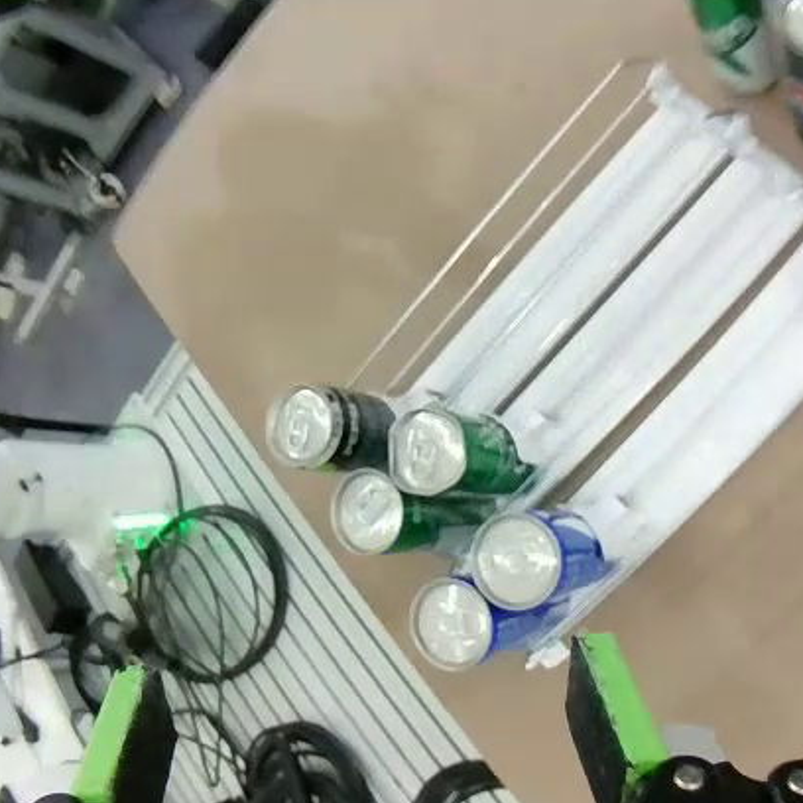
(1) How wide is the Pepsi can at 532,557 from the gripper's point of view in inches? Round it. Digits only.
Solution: 2
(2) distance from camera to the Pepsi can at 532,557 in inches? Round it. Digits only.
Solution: 14
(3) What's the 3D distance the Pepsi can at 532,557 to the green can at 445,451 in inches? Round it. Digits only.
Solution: 3
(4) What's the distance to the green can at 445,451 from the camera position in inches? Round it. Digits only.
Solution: 16
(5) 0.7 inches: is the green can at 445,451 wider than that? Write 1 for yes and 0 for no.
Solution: 1
